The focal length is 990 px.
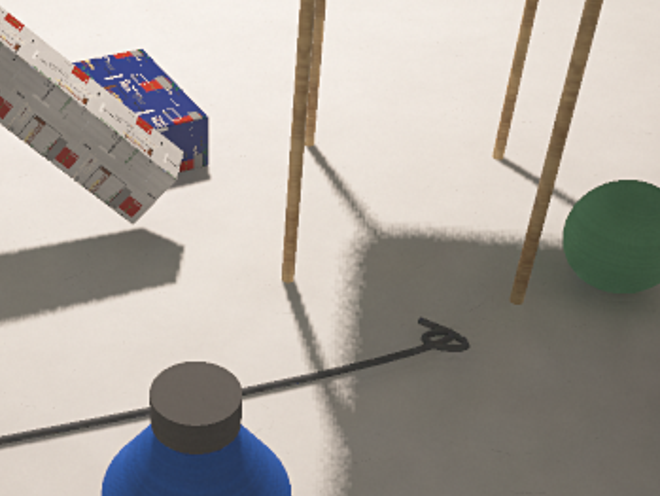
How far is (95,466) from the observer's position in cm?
48.3

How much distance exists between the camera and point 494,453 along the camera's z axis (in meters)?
0.519

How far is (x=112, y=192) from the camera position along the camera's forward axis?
0.613 metres

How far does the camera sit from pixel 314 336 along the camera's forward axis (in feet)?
1.908

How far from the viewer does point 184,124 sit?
2.289 feet

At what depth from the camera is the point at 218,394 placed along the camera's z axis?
31.5 centimetres

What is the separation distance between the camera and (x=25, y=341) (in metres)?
0.555
